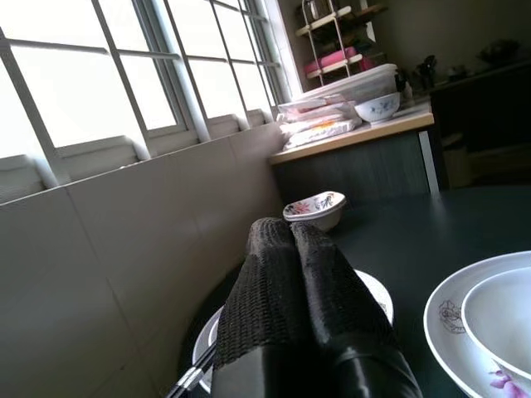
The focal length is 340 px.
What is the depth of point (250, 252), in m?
0.081
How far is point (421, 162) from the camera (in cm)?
74.2
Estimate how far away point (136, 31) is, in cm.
70.0
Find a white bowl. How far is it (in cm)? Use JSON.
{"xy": [496, 306], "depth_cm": 29.1}
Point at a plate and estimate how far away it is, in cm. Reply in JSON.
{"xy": [469, 366], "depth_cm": 25.0}
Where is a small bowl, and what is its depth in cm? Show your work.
Pixel: (375, 111)
Opposite edges: (360, 116), (399, 103)
Apparent size = √((399 - 360)² + (116 - 103)²) = 41 px
Actual size ≈ 9.5 cm
Distance from the camera = focal length · actual size / apparent size = 340 · 9.5 / 41 = 78.8 cm
